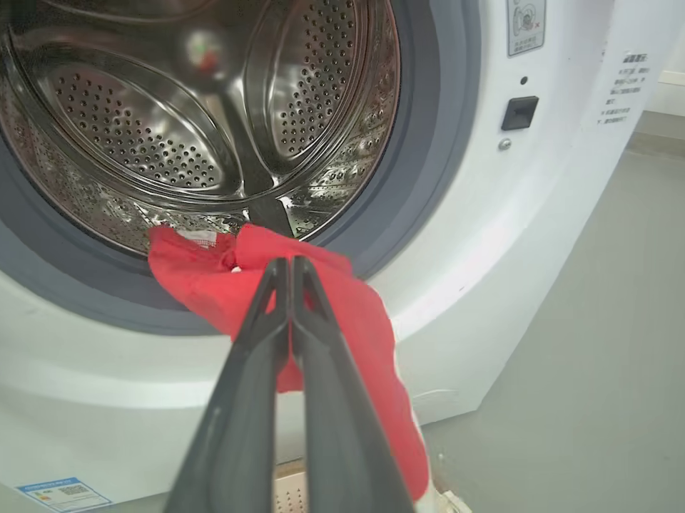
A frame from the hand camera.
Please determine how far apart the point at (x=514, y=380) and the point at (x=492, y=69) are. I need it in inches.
22 in.
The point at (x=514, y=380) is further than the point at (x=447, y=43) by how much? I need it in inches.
17 in.
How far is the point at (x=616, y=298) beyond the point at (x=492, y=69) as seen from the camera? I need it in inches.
22 in.
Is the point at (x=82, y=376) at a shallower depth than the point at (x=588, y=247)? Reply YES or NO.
YES.
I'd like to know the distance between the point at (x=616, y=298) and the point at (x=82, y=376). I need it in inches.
37 in.
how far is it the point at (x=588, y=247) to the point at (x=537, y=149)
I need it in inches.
31 in.
